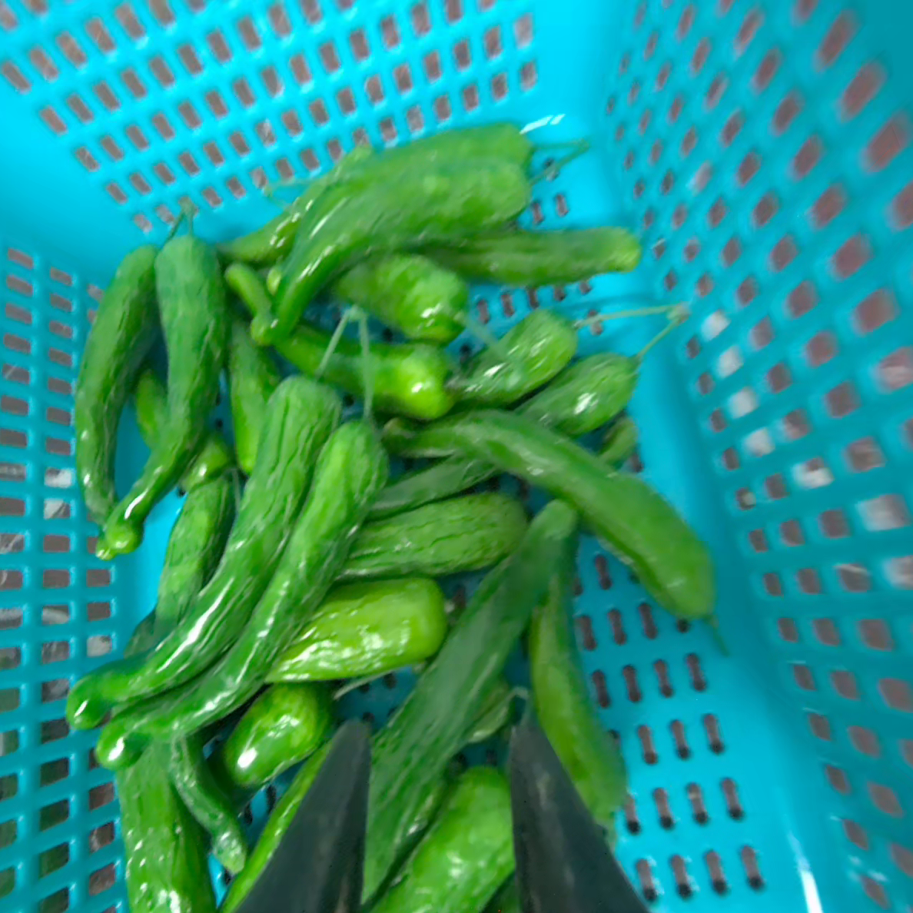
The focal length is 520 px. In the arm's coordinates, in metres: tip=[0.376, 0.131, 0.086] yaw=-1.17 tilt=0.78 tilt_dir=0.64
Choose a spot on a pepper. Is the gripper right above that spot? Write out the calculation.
Pepper: at (625, 510)
Spot straight below the gripper: (475, 713)
Gap right in the image: about 0.041 m
Gap up in the image: about 0.049 m
Image right, in the arm's axes = (cos(yaw), sin(yaw)) = (cos(-1.17), sin(-1.17)) = (0.390, -0.921)
Image up, in the arm's axes = (-sin(yaw), cos(yaw)) = (0.921, 0.390)
Move = gap right * image right + gap up * image up = 0.041 * (0.390, -0.921) + 0.049 * (0.921, 0.390) = (0.061, -0.019) m
Goal = tip + move = (0.376, 0.131) + (0.061, -0.019) = (0.437, 0.112) m
Length of the move = sqrt(0.061^2 + (-0.019)^2) = 0.064 m
Lined up (within 0.02 m)? 0.064 >= 0.02, so no
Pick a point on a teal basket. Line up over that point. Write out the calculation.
Teal basket: at (897, 184)
Spot straight below the gripper: (475, 713)
Gap right in the image: about 0.083 m
Gap up in the image: about 0.089 m
Image right, in the arm's axes = (cos(yaw), sin(yaw)) = (cos(-1.17), sin(-1.17)) = (0.390, -0.921)
Image up, in the arm's axes = (-sin(yaw), cos(yaw)) = (0.921, 0.390)
Move = gap right * image right + gap up * image up = 0.083 * (0.390, -0.921) + 0.089 * (0.921, 0.390) = (0.114, -0.042) m
Goal = tip + move = (0.376, 0.131) + (0.114, -0.042) = (0.490, 0.089) m
Length of the move = sqrt(0.114^2 + (-0.042)^2) = 0.121 m
Already lined up (within 0.02 m)? 0.121 >= 0.02, so no
